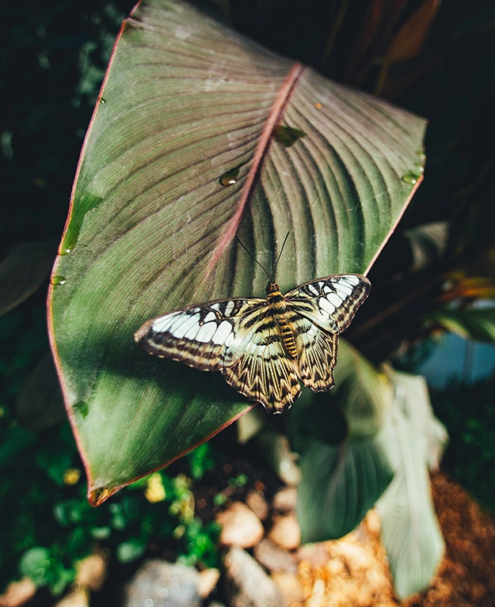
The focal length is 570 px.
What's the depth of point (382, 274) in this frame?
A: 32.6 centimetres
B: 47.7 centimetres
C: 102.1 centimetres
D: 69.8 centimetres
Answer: B
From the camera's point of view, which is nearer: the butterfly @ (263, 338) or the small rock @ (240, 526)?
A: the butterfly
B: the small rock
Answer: A
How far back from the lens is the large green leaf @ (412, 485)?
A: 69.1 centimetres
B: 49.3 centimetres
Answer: B
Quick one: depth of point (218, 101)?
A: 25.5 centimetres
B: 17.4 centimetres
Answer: A
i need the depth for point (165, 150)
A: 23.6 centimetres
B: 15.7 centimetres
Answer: A
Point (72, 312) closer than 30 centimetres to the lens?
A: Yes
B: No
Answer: A
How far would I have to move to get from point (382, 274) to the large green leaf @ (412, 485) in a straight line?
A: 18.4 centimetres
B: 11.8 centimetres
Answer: A
